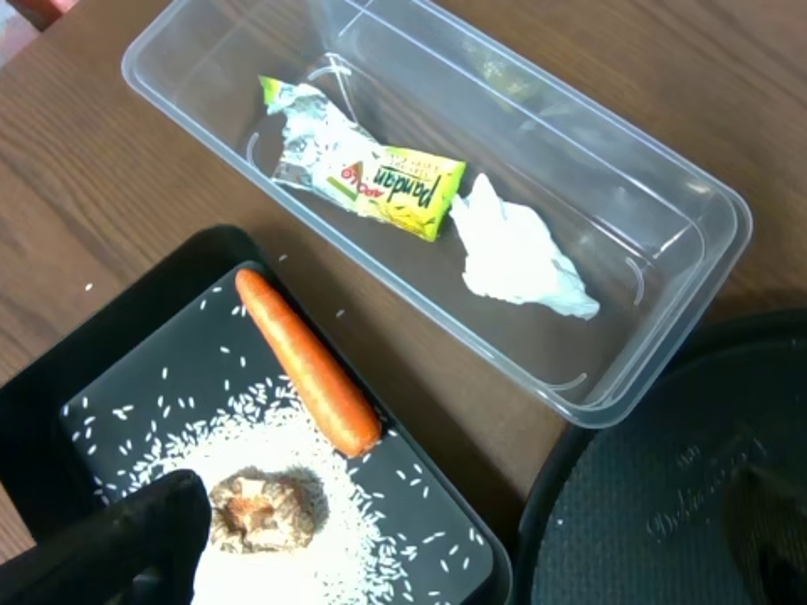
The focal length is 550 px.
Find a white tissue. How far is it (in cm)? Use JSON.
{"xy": [520, 271], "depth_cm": 31.4}
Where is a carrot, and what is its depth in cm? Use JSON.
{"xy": [340, 410], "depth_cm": 30.9}
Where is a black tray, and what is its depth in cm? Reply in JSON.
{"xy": [46, 469], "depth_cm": 32.4}
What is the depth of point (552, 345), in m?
0.335
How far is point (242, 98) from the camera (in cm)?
37.7
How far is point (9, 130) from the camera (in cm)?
40.4
